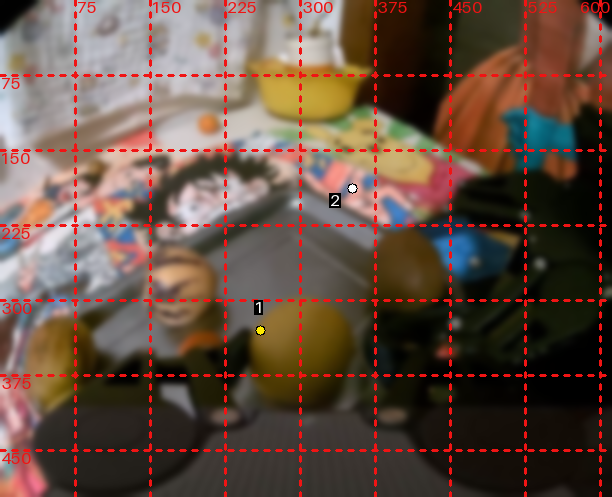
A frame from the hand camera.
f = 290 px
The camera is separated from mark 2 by 11.2 in.
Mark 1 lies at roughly 5.2 in from the camera.
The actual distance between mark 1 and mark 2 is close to 7.9 in.
